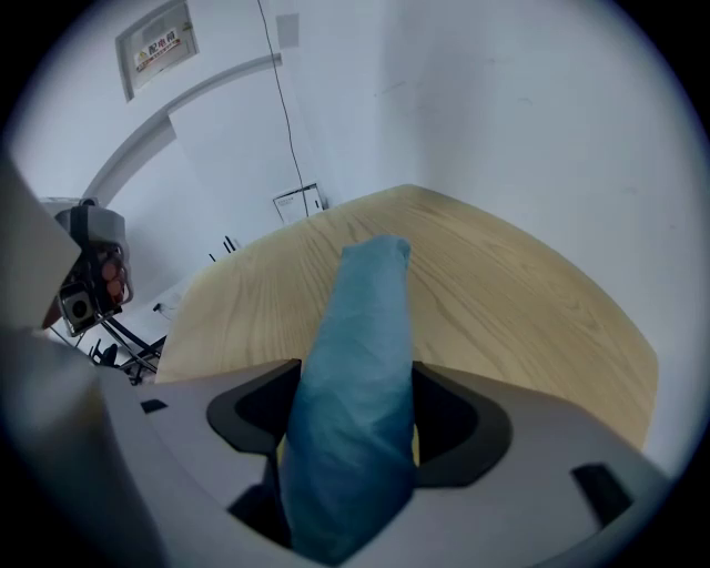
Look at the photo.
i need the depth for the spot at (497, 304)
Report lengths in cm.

13.9

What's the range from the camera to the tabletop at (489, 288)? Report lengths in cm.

15.4

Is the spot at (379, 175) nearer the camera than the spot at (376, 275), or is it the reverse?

spot at (376, 275)

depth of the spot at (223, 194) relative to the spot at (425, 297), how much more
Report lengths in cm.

63.5

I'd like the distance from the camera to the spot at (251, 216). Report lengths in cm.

96.1

